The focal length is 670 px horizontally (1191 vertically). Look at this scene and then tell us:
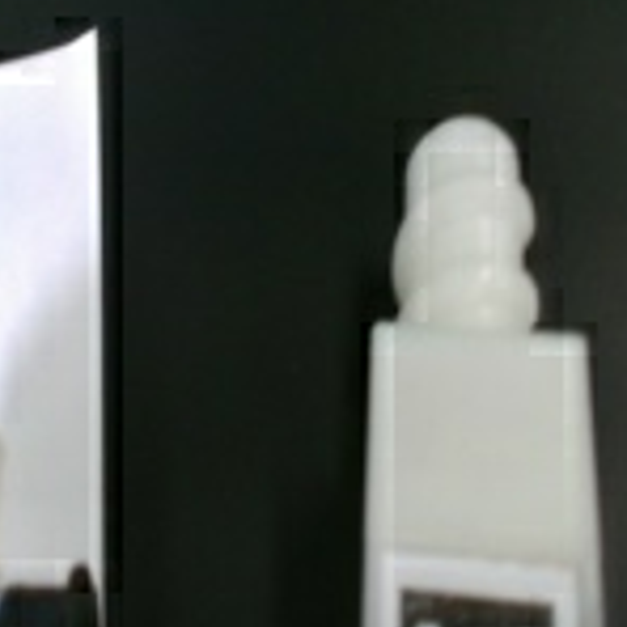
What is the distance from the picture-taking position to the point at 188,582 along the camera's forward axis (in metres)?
0.123

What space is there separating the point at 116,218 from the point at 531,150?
3.53 inches

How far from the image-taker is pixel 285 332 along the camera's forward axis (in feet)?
0.442

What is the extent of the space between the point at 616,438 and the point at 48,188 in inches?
4.74

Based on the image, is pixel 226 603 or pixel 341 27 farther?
pixel 341 27

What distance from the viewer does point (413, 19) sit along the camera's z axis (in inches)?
6.07

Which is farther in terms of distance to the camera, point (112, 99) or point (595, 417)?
point (112, 99)

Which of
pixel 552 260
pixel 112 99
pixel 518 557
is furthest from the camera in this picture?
pixel 112 99

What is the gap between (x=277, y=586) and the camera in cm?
12.1

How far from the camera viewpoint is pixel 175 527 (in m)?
0.126

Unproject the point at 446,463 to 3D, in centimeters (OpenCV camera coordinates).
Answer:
(1.8, 1.2, 9.2)

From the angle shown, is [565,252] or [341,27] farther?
[341,27]

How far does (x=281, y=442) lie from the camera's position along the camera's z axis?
129mm

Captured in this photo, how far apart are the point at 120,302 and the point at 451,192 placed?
0.230ft

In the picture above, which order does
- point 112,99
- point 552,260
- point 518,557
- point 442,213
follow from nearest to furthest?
point 518,557 → point 442,213 → point 552,260 → point 112,99

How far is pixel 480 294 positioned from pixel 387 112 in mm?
52

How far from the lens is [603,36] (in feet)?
0.487

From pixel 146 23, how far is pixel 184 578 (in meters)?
0.077

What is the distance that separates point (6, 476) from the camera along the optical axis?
13.1 centimetres

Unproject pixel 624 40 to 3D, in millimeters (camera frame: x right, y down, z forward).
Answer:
(70, -34, 148)

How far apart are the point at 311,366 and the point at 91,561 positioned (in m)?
0.045

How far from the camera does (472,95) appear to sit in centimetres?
14.7

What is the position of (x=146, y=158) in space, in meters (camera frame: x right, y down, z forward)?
(-0.037, -0.019, 0.149)
